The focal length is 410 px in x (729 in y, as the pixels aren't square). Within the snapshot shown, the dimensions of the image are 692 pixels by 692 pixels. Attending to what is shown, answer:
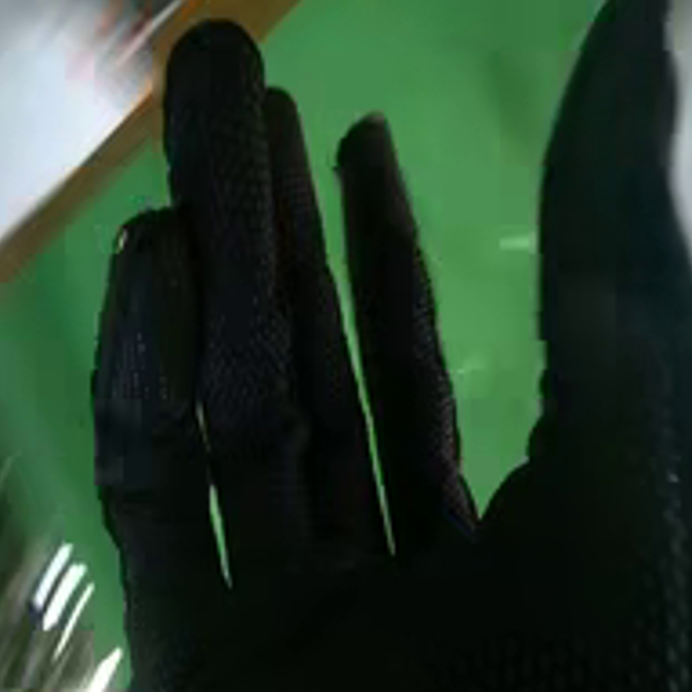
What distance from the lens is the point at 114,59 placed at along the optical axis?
0.286 metres

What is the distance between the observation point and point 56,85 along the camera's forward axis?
26.5cm

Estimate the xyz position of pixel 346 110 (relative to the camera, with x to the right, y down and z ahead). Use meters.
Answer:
(-0.001, -0.152, 0.469)

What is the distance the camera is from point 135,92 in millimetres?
331

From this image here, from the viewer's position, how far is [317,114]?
0.462m

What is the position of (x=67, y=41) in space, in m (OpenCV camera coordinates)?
(-0.175, -0.107, 0.246)

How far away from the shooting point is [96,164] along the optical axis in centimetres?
36.6

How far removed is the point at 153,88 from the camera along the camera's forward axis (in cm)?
34.4

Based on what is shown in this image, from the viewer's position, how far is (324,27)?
1.497 feet

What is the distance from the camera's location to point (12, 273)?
1.306 feet

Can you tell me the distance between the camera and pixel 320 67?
1.503ft

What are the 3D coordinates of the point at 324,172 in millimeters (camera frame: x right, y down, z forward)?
(-25, -112, 468)
